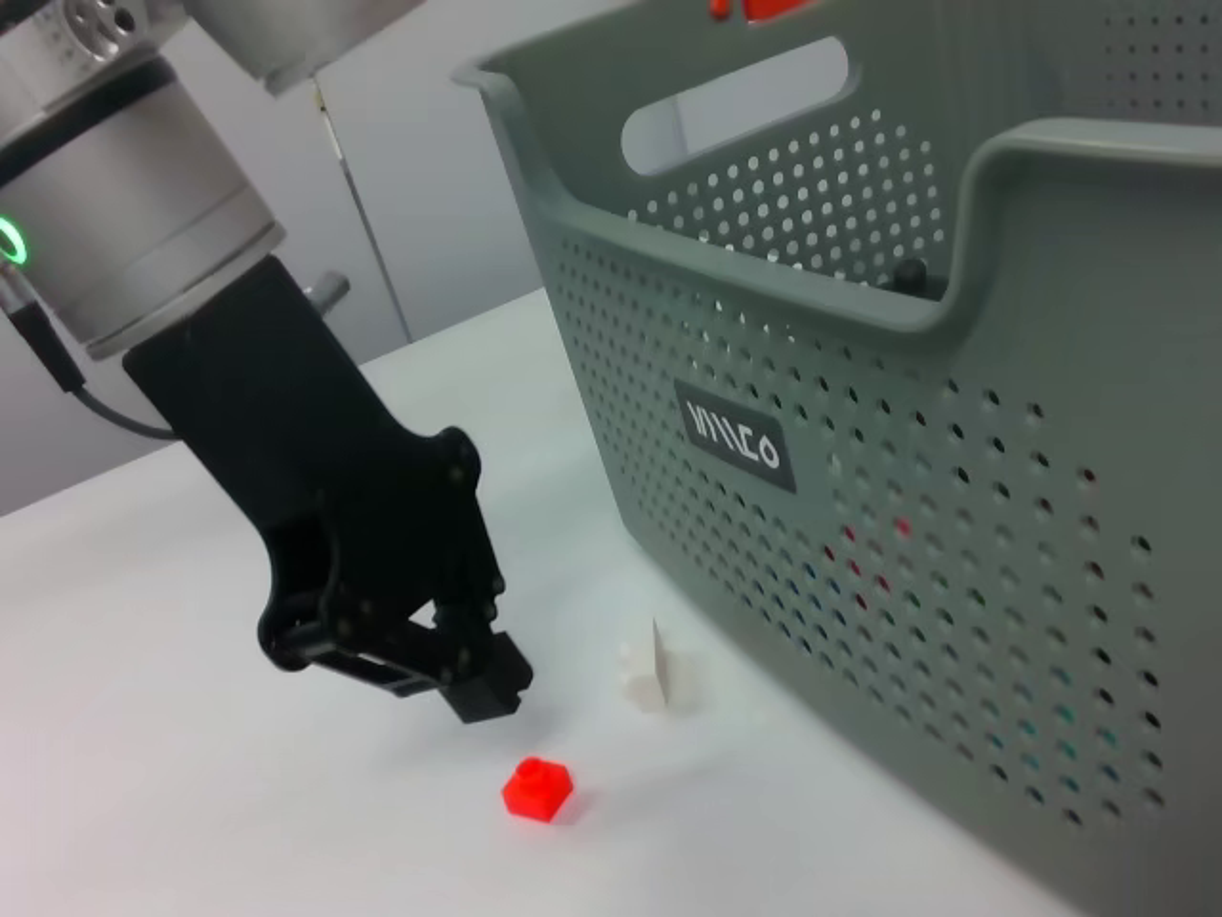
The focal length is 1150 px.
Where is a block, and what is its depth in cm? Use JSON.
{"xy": [535, 789], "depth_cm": 35.0}
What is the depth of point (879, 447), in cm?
25.0
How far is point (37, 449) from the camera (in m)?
0.768
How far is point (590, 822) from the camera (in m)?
0.345
